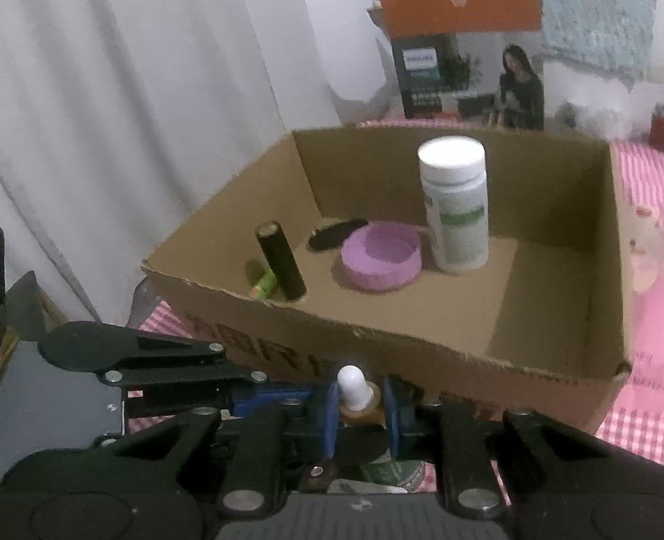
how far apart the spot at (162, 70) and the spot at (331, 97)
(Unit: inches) 24.4
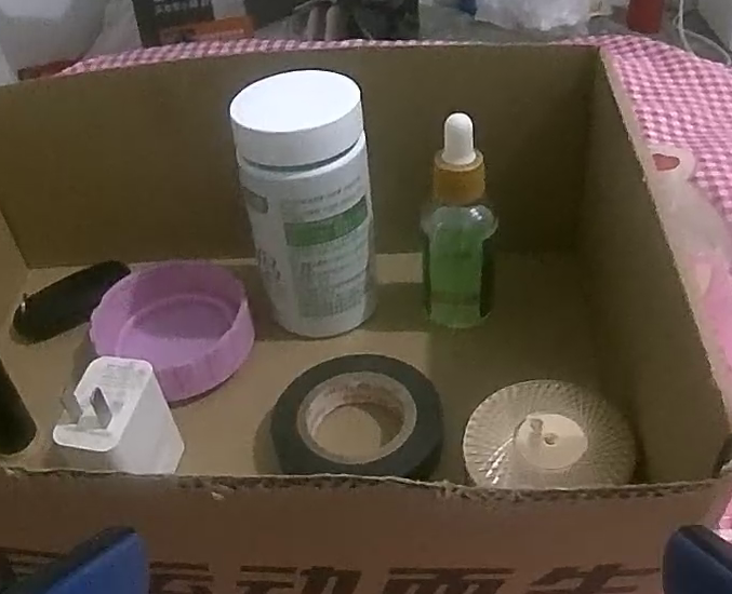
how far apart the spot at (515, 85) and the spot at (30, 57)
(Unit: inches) 53.6
